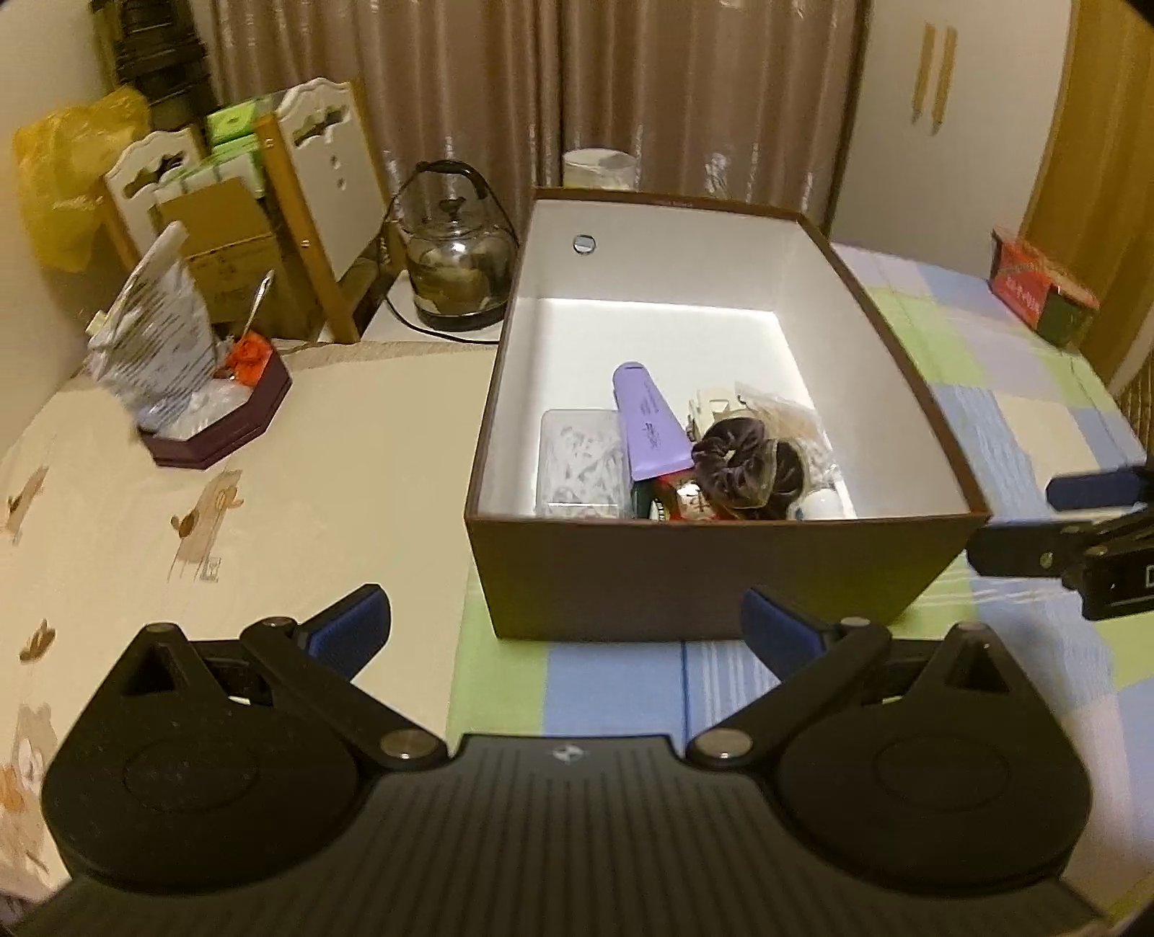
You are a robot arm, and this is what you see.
What are the coordinates, in cm, of the kettle in a camera-centered frame with axes x right, y down, z forward? (-20.3, -38.5, 95.3)
Using a camera-centered coordinate system with x right, y down, z forward, where is the purple tube, in cm? (5.8, -1.4, 34.7)
Report x, y, z in cm for the dark velvet scrunchie, relative to the camera, with axes x right, y down, z forward. (9.6, -0.1, 30.6)
